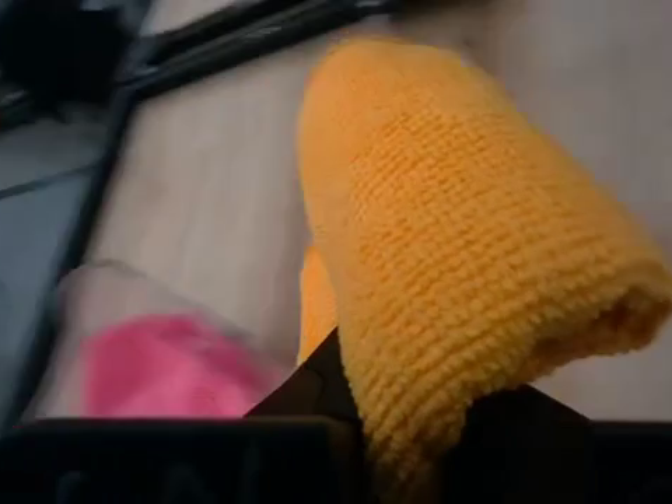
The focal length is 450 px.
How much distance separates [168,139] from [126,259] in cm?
13.3

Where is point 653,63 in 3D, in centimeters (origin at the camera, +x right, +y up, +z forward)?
(18.0, 10.7, 25.0)

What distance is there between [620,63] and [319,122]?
0.813 feet

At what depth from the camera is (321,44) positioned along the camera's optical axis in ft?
1.332

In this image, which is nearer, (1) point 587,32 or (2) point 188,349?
(2) point 188,349

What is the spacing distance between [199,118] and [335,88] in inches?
15.49

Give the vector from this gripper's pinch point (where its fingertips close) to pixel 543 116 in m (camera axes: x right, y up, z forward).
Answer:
(0.113, 0.102, 0.162)

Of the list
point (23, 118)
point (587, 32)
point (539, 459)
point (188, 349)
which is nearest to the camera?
point (539, 459)

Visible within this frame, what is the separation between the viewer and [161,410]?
215 millimetres

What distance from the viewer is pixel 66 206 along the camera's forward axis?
7.201ft

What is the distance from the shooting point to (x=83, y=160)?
89.82 inches

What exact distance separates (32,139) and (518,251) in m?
3.187

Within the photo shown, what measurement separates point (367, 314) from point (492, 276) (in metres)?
0.020

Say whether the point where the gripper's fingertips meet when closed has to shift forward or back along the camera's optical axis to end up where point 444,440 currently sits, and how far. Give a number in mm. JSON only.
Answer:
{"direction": "back", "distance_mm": 44}

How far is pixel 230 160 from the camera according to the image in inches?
15.96

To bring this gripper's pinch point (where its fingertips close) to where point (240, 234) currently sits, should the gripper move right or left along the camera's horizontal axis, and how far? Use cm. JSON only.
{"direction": "left", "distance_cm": 9.0}

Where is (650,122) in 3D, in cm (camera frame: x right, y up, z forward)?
(17.0, 7.0, 23.8)

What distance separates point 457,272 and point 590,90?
25.7 centimetres

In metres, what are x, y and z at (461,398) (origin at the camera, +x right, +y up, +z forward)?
(0.018, -0.021, 0.064)

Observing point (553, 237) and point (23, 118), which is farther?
point (23, 118)

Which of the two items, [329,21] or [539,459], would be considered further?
[329,21]

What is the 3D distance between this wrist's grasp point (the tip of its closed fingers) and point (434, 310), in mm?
45

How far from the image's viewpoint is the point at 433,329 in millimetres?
65

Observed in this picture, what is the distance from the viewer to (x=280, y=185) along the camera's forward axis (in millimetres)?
362

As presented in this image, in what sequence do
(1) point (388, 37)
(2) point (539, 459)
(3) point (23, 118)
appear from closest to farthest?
(2) point (539, 459) → (1) point (388, 37) → (3) point (23, 118)

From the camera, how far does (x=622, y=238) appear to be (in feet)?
0.217

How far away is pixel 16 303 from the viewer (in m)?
2.077
